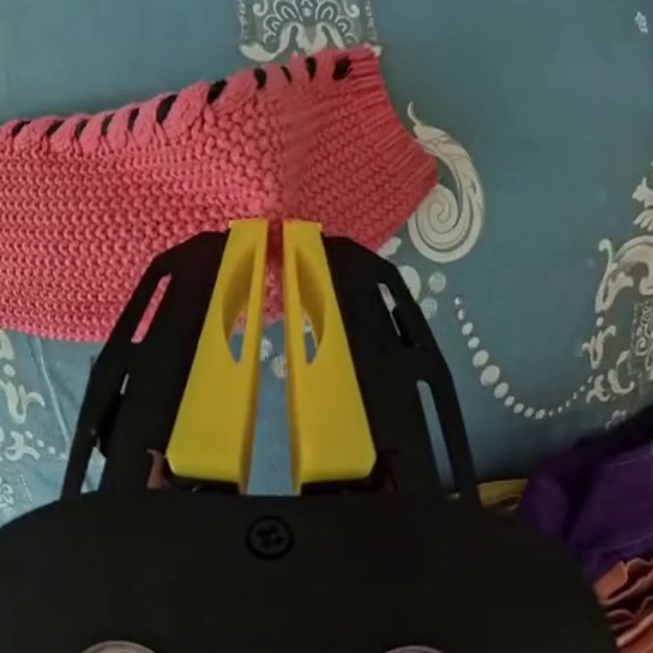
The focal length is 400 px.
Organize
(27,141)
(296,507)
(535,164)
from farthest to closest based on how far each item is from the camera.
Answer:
(535,164) > (27,141) > (296,507)

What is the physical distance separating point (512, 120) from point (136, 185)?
28.8cm

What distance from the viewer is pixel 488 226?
0.297 m

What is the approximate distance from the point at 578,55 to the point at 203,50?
0.332 meters

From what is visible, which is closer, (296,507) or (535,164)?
(296,507)

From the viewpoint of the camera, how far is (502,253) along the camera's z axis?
307mm

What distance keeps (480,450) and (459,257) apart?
0.613 feet

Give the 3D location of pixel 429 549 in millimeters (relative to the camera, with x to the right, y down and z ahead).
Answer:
(15, 33, 54)

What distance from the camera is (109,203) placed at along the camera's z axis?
206 mm

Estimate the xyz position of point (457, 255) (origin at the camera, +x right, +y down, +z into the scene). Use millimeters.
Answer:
(103, -51, 299)

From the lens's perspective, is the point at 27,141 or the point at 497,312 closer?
the point at 27,141

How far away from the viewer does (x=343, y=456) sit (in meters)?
0.069

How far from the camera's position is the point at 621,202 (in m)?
0.322

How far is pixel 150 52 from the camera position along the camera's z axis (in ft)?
0.663

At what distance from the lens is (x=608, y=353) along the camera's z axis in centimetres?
37.1

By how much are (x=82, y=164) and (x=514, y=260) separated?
0.331m

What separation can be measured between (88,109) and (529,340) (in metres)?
0.400

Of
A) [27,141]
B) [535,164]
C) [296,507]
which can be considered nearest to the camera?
[296,507]

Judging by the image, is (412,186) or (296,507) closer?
(296,507)

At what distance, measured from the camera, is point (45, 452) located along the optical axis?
0.918 feet

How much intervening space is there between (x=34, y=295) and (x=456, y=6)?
1.248ft

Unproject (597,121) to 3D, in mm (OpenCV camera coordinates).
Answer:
(261, -170, 291)

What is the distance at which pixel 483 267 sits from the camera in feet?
1.006
